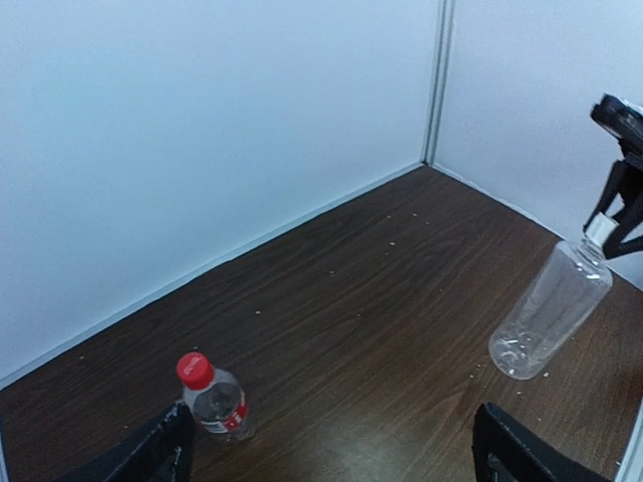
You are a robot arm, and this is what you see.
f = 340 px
**Question:** Placing cropped thumbnails of the red cap located at [195, 371] and the white cap located at [601, 226] side by side in their original left-to-right order, which would be at the left end, the white cap located at [601, 226] or the red cap located at [195, 371]?
**Answer:** the red cap

**Question:** After a quarter turn to the left, which edge would the white cap located at [601, 226] be closer to, the top or bottom?
**Answer:** top

**Question:** Once the picture is rotated 180 degrees, which would have the smaller top-origin y pixel value, the white cap located at [601, 226] or the red cap located at [195, 371]?
**Answer:** the red cap

**Question:** Which of the white cap located at [601, 226] or the red cap located at [195, 371] has the larger y coordinate if y increases upward in the image?
**Answer:** the white cap

**Question:** With x growing to the right, is centre_x minus the red cap located at [195, 371]'s x greater than zero?
**Answer:** yes

